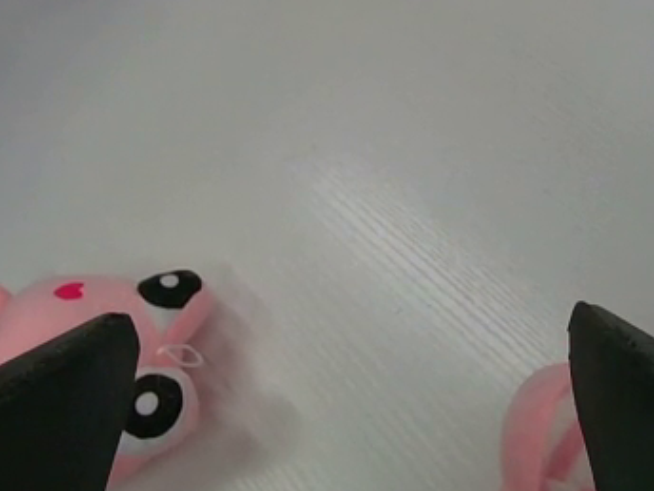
**Question:** Ignoring the half of the frame that the pink plush toy @ 168,307 is in, which half remains to look at, right or left?
**Answer:** right

**Question:** To keep clear of the pink plush toy @ 168,307, which way should the gripper head, right or left, from the camera's view?
**Answer:** right

